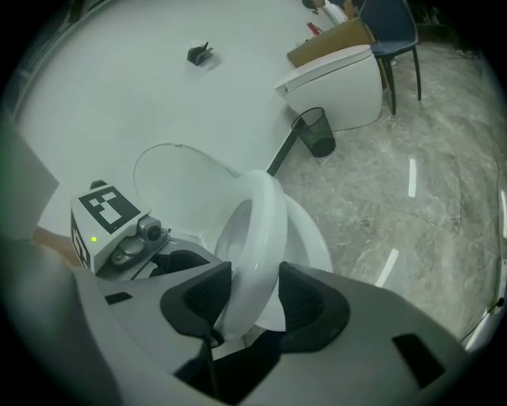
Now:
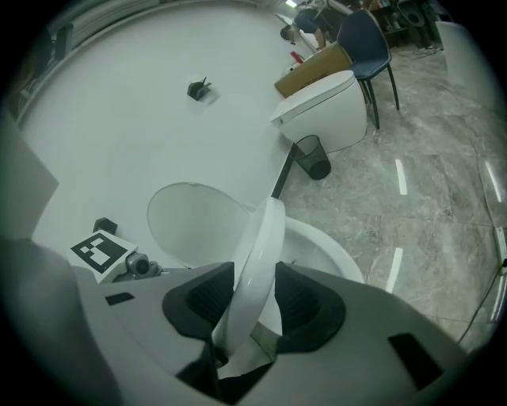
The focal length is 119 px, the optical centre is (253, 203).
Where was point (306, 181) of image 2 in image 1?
[306, 158]
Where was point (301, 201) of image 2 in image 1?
[298, 177]
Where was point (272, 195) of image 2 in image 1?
[269, 170]
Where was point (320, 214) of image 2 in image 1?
[314, 193]
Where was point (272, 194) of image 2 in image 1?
[269, 169]
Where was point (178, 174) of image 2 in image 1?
[171, 138]
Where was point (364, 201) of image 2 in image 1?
[363, 186]
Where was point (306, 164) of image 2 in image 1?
[310, 140]
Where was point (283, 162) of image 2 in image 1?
[285, 136]
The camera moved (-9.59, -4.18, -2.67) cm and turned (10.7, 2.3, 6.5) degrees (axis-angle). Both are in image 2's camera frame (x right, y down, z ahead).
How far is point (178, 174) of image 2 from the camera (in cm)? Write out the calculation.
Match in image 1: (171, 138)
Lens distortion: too large to triangulate
Depth ≈ 64.8 cm
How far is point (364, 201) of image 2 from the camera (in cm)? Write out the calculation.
Match in image 1: (363, 186)
Lens distortion: too large to triangulate
Depth ≈ 53.4 cm
